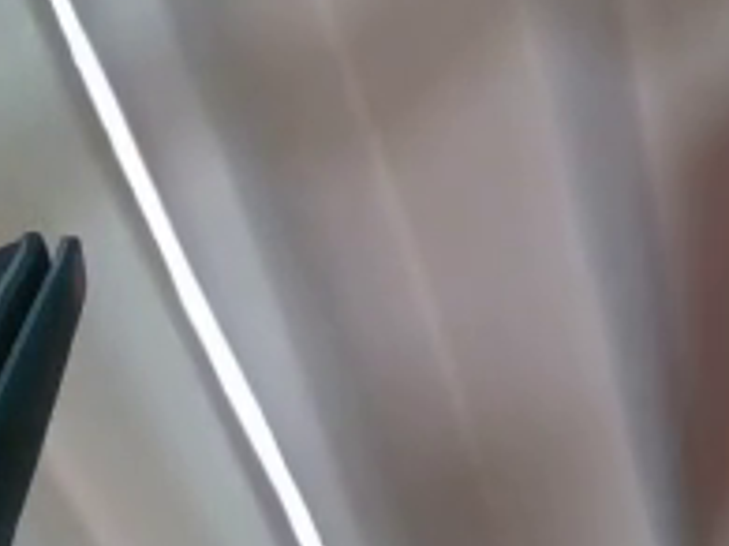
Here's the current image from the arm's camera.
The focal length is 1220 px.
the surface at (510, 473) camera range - 30.2 inches
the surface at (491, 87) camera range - 23.5 inches
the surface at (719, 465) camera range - 31.8 inches
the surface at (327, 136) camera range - 23.1 inches
